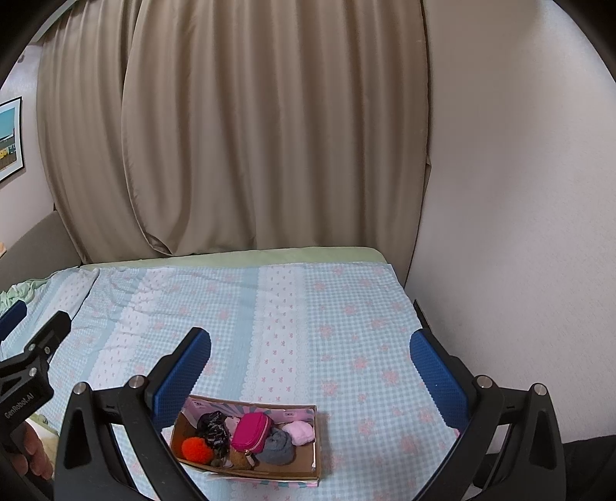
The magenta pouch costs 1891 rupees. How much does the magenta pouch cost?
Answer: The magenta pouch costs 1891 rupees.
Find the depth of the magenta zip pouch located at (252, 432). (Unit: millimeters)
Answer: The depth is 385 mm.
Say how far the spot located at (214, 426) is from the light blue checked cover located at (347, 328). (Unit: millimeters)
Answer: Close to 476 mm.
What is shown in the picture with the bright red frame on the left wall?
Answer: The picture's frame is black, not bright red, and only part of the picture is in view.
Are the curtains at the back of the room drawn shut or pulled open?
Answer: The curtains are drawn shut.
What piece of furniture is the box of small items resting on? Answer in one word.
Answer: Bed
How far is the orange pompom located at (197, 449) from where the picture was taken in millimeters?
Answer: Somewhere near 335 mm.
